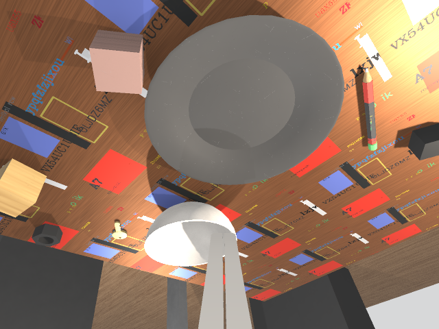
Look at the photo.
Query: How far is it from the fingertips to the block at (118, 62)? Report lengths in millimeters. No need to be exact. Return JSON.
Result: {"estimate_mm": 154}
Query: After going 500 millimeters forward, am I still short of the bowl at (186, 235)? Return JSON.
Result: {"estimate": false}
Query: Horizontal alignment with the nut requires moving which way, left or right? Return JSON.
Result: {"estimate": "left"}
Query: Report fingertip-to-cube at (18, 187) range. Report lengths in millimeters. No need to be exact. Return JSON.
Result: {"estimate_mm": 266}
